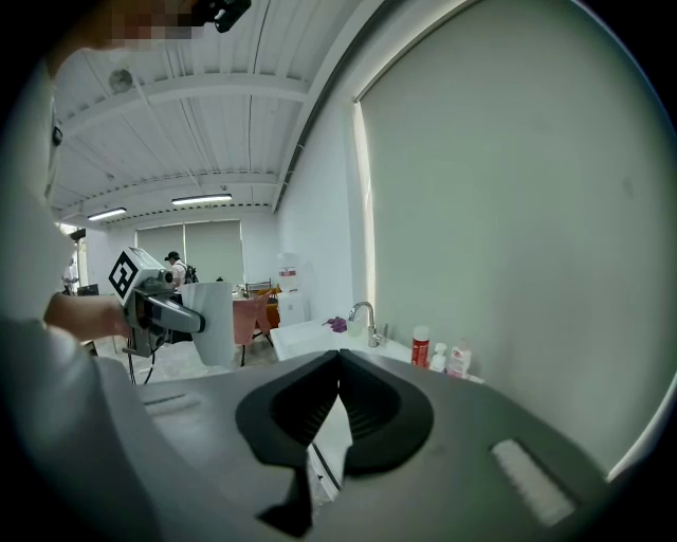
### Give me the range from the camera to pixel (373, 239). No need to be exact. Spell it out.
Forty-one inches

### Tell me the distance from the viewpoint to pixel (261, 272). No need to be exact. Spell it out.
One hundred seventy-four inches

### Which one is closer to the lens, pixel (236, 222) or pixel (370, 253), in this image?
Pixel (370, 253)

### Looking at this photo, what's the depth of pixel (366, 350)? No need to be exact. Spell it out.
Thirty inches

